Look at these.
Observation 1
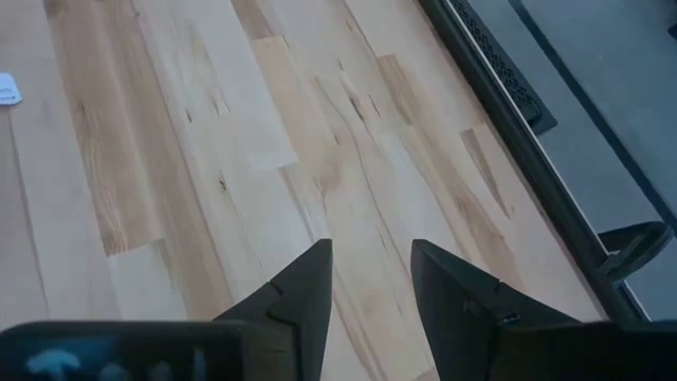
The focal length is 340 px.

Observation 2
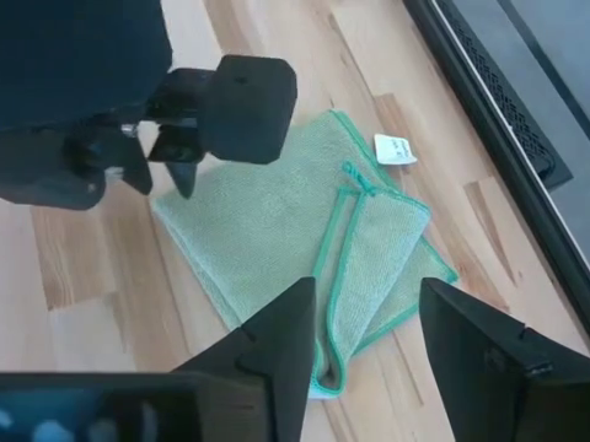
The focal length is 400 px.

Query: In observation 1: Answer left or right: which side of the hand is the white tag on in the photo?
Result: left
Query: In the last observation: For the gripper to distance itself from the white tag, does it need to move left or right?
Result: left
